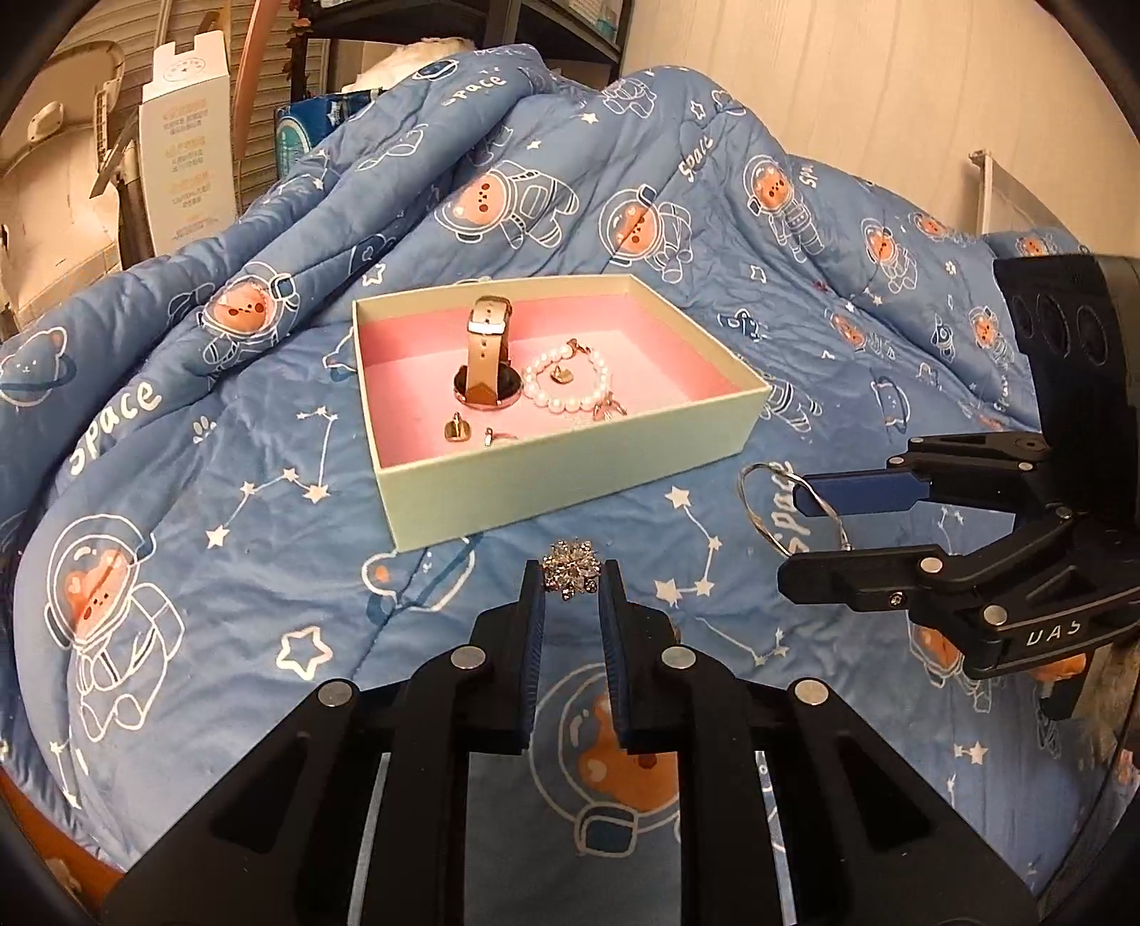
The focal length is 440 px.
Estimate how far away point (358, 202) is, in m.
0.25
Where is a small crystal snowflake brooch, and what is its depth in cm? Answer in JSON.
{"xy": [570, 573], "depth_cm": 12.4}
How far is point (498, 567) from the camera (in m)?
0.17
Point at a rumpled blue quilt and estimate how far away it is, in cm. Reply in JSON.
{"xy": [213, 498], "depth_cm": 15.7}
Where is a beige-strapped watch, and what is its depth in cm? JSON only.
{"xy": [489, 355], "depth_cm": 21.4}
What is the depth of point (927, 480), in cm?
13.2
